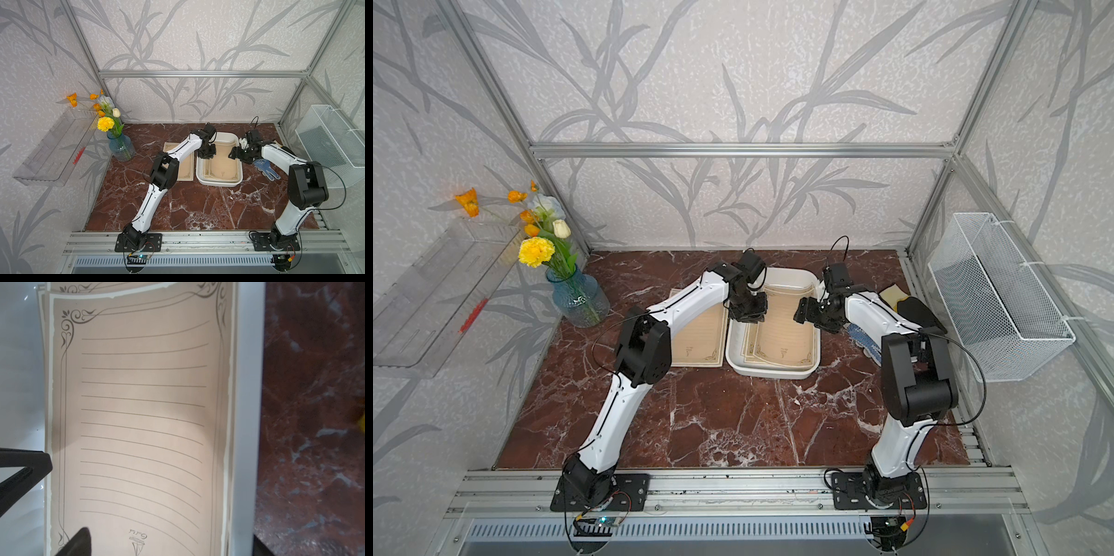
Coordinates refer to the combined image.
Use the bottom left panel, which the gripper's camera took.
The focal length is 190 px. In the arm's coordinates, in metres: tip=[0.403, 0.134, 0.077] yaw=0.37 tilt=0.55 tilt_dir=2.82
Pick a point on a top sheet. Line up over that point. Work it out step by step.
Top sheet: pixel (141, 420)
Spot straight below the gripper: (195, 488)
Error right in the picture ≈ -0.047 m
Error up in the picture ≈ 0.046 m
Picture right, in the arm's axes = (cos(yaw), sin(yaw)) = (cos(0.37), sin(0.37)) = (0.932, 0.362)
Picture up, in the arm's axes = (-sin(yaw), cos(yaw)) = (-0.362, 0.932)
Move = error right × picture right + error up × picture up = -0.047 × (0.932, 0.362) + 0.046 × (-0.362, 0.932) = (-0.060, 0.026) m
Target = tip + move = (0.403, 0.134) + (-0.060, 0.026) = (0.343, 0.160) m
Distance to move = √((-0.060)² + 0.026²) = 0.065 m
Lined up before the move (within 0.02 m)? 0.065 ≥ 0.02, so no
